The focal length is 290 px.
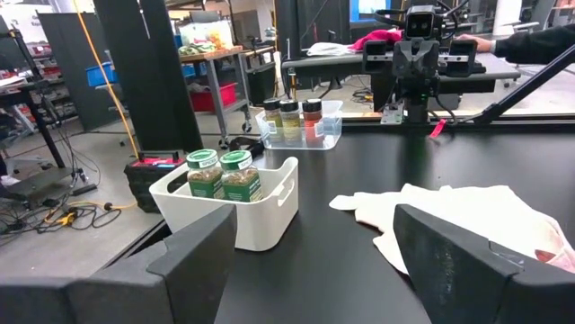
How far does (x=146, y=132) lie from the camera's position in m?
3.20

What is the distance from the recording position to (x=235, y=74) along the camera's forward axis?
357.2 centimetres

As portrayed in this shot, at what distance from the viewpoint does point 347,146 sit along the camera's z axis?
0.68m

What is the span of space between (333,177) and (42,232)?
2.53 metres

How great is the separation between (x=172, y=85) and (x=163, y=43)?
1.190ft

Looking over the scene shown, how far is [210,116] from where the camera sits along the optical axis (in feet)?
12.44

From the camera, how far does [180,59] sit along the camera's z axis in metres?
2.58

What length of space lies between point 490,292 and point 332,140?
0.63m

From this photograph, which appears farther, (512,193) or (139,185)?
(139,185)

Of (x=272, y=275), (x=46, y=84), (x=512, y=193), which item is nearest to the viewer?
(x=272, y=275)

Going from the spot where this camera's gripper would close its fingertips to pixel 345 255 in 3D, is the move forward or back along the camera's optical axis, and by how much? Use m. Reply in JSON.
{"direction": "forward", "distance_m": 0.252}

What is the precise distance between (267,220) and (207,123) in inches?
139.43

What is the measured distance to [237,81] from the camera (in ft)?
11.61

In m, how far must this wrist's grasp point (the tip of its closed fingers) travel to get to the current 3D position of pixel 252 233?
0.27

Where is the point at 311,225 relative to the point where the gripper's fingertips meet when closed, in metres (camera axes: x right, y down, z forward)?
(0.021, 0.069, 0.315)

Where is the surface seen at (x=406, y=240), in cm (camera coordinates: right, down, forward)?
(3.8, 2.5, 9.6)

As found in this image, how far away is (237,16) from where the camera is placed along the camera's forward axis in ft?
15.98

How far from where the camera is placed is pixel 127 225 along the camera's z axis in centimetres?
207.1

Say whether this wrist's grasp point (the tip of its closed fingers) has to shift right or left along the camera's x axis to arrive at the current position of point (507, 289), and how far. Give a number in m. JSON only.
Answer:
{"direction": "right", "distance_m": 0.032}

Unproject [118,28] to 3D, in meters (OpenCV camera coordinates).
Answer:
(-1.637, -1.296, 2.742)

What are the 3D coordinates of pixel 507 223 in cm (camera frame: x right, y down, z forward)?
(27.2, 7.4, 36.0)

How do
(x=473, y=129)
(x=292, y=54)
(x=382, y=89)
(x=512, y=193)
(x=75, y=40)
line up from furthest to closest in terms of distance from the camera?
1. (x=75, y=40)
2. (x=292, y=54)
3. (x=382, y=89)
4. (x=473, y=129)
5. (x=512, y=193)

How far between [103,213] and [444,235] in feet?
8.79

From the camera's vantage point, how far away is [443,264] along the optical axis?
0.08m

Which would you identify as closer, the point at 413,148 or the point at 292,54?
the point at 413,148

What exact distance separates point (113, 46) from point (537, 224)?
11.384ft
